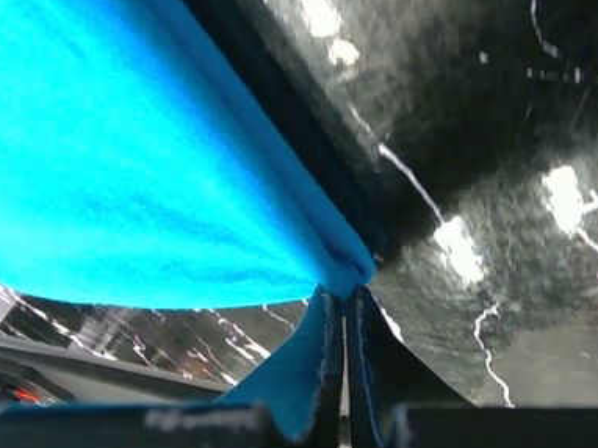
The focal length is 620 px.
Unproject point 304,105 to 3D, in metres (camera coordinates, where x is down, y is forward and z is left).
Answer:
(-0.022, 0.112, -0.001)

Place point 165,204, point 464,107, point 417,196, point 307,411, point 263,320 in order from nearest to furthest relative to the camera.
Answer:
point 307,411, point 464,107, point 417,196, point 165,204, point 263,320

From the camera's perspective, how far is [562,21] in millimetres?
76

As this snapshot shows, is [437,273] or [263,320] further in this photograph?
[263,320]

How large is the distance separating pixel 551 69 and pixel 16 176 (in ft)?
0.466

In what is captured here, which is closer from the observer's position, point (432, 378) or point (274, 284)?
point (432, 378)

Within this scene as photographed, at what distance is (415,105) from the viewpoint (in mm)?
100

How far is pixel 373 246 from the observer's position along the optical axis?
14.0 centimetres

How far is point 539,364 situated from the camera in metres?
0.150

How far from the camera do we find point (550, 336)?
0.138 metres

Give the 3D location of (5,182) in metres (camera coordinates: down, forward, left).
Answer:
(-0.012, 0.178, 0.082)

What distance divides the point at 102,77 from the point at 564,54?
3.21 inches

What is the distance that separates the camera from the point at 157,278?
0.592ft

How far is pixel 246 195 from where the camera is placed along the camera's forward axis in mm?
123

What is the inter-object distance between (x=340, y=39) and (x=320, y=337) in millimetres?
50

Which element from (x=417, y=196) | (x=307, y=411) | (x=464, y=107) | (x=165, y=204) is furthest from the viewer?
(x=165, y=204)

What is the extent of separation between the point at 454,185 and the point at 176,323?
16.6 cm

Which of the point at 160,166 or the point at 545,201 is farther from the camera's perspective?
the point at 160,166

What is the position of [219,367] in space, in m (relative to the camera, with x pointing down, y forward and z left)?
(0.063, 0.276, 0.035)

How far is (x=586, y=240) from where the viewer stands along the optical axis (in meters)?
0.107

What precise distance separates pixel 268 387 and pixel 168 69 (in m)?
0.056

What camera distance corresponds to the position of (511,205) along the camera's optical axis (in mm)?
109
